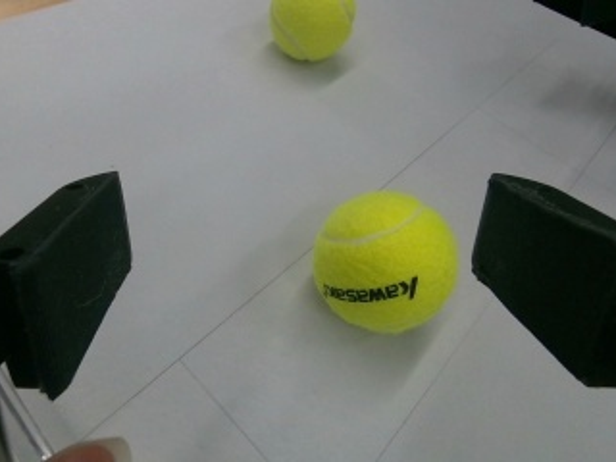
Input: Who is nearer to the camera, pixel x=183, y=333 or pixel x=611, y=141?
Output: pixel x=183, y=333
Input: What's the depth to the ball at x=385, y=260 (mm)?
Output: ~174 mm
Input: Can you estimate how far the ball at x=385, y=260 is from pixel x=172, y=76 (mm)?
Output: ~222 mm
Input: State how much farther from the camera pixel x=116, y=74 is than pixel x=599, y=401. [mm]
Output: ~69 mm
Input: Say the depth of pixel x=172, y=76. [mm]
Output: ~301 mm
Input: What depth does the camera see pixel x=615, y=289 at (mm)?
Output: ~70 mm
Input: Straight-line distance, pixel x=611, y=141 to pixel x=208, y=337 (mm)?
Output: ~364 mm
